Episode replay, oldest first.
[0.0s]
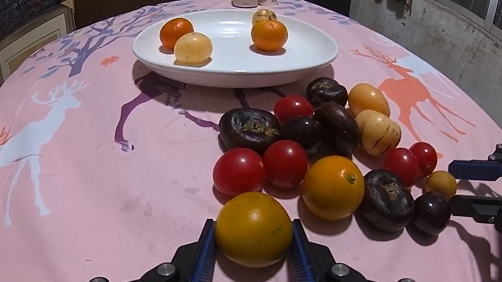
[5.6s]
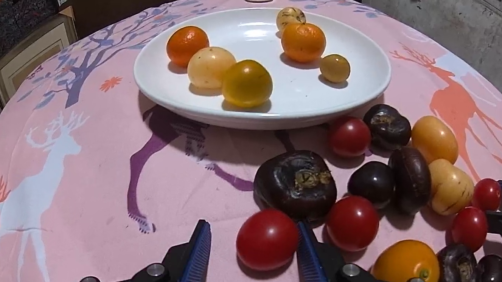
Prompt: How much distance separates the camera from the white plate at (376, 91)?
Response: approximately 144 millimetres

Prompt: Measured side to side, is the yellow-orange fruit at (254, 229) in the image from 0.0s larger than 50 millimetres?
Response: no

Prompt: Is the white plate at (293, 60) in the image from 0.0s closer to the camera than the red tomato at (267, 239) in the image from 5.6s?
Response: no

